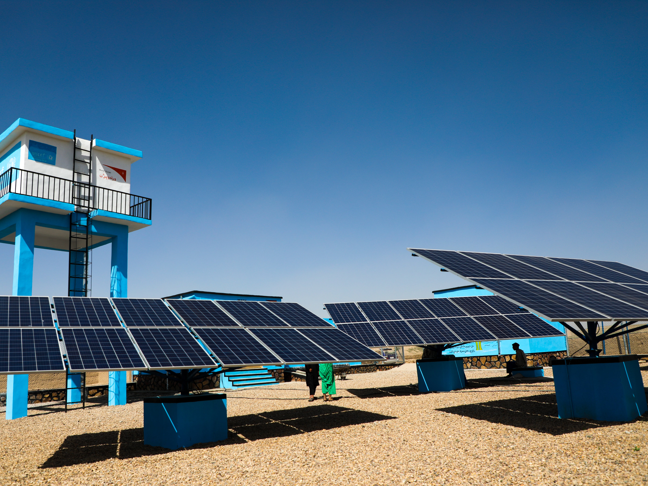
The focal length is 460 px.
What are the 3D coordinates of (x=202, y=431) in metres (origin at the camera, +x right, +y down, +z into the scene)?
(-2.70, 4.19, 10.16)

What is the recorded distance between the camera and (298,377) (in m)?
26.9

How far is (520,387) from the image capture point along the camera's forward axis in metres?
18.4

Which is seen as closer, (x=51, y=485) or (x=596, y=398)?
(x=51, y=485)

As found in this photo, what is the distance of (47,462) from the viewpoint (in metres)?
9.04

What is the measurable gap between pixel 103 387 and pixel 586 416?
20.7m

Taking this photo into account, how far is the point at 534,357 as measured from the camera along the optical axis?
29878 millimetres

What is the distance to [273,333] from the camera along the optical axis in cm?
1195

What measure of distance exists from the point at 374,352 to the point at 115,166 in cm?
1555

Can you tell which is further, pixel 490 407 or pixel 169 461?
pixel 490 407

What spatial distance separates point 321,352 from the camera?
36.7 feet

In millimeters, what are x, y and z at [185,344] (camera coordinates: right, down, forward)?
(-3089, 2266, 10164)

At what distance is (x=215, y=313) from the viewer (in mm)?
12770

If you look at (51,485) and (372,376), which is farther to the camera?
(372,376)

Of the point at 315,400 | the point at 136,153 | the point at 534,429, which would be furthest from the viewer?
the point at 136,153

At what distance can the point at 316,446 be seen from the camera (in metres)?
9.67

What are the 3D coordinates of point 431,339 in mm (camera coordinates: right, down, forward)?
(4055, 3664, 17695)

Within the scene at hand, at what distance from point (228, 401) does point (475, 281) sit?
11.1 m

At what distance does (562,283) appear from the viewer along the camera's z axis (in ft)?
44.3

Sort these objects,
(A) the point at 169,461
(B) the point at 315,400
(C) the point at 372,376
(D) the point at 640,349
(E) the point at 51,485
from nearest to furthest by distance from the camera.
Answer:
(E) the point at 51,485
(A) the point at 169,461
(B) the point at 315,400
(C) the point at 372,376
(D) the point at 640,349

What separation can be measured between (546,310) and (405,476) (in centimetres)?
484

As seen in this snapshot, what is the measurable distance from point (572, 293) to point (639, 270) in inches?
283

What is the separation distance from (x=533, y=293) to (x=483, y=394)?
6.66 meters
